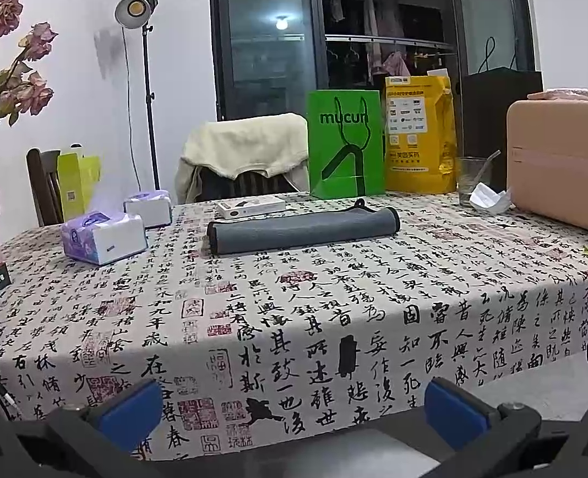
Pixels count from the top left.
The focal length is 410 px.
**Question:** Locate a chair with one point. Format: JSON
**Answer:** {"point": [242, 156]}

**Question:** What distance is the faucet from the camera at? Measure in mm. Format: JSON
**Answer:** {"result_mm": null}

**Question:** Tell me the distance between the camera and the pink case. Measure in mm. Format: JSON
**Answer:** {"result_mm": 583}

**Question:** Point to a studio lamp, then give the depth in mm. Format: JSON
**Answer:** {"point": [137, 7], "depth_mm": 1702}

